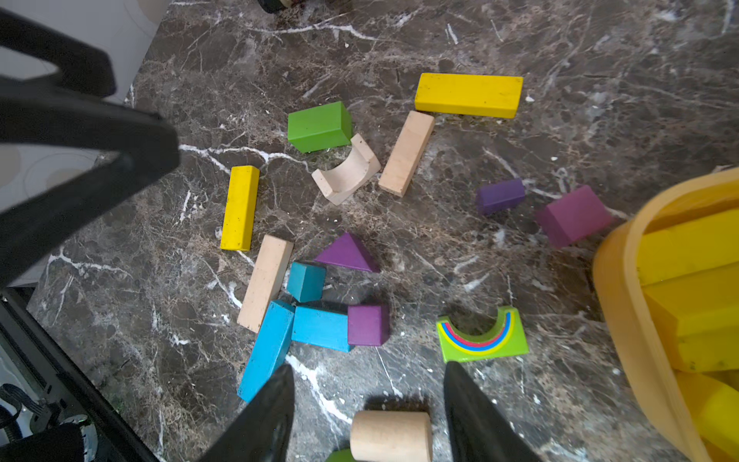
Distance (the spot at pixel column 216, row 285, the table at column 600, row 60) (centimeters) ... 43
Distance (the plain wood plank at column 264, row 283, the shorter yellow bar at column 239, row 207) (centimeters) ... 9
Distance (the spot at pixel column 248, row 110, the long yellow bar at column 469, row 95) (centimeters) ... 27
